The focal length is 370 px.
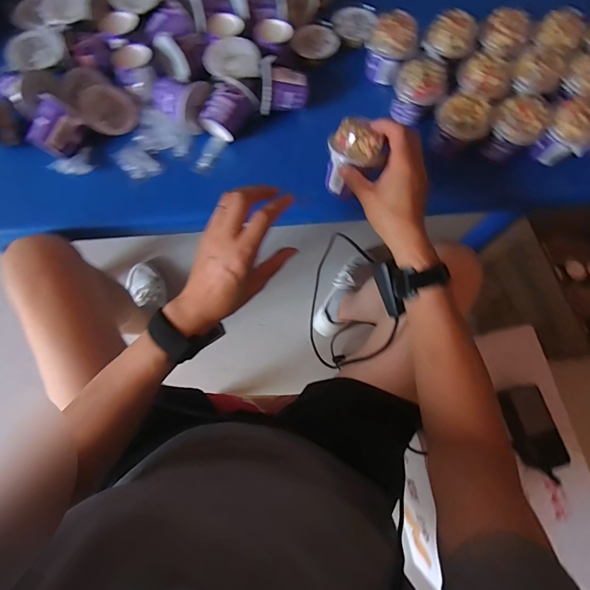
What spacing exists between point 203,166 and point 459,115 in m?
0.349

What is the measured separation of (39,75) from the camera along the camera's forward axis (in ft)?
1.600

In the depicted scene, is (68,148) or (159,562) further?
(68,148)

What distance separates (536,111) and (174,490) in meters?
0.598

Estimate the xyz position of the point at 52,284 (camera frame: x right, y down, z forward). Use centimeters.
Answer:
(-30.7, -1.3, 46.4)

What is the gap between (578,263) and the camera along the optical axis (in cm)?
86.5

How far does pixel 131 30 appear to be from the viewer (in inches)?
20.84

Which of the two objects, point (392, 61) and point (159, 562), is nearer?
point (159, 562)

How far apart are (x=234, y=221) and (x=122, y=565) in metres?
0.264

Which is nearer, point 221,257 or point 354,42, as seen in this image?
point 221,257

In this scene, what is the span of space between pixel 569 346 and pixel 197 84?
0.781m

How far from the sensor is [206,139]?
533 millimetres

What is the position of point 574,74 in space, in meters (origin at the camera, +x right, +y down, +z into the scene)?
(0.383, -0.303, 0.502)

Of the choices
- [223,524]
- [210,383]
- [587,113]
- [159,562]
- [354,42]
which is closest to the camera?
[159,562]

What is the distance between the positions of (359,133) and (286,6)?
28.6 cm

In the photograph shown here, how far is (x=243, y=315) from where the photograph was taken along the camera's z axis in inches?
38.48

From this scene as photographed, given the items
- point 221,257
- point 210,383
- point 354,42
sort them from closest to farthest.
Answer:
1. point 221,257
2. point 354,42
3. point 210,383

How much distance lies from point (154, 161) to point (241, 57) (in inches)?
7.40

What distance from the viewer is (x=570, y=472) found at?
61.5cm

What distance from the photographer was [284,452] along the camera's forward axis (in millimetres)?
420

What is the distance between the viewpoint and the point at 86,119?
1.604 ft

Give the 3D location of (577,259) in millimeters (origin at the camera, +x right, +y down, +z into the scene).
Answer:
(669, -83, 867)

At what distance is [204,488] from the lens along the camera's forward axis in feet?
1.033
